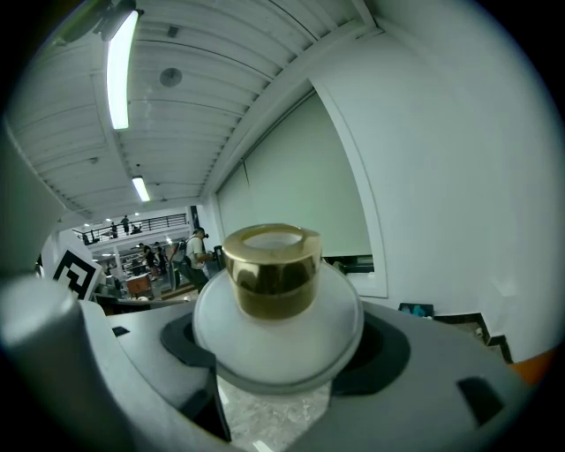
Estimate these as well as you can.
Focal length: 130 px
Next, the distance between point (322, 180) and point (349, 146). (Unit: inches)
19.1 in
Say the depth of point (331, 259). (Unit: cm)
152.9 cm
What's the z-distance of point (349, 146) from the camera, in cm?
96.4 cm
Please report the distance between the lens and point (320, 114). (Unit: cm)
124.7 cm
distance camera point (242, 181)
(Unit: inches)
101.5 in
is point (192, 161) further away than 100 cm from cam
Yes
